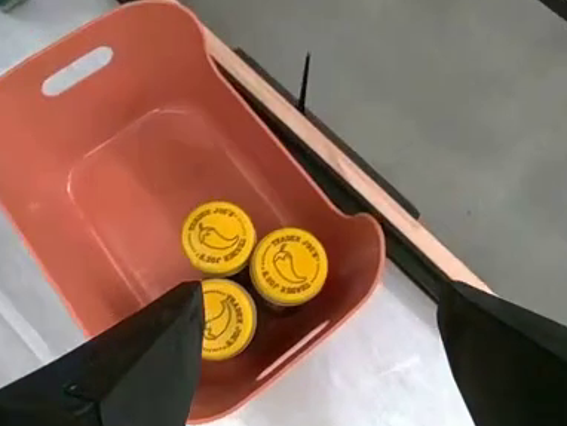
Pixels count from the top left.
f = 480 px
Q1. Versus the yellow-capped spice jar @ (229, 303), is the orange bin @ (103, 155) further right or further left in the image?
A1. left

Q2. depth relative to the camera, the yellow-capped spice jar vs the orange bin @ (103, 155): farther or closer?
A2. closer

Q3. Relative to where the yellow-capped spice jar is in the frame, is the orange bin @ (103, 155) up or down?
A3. up

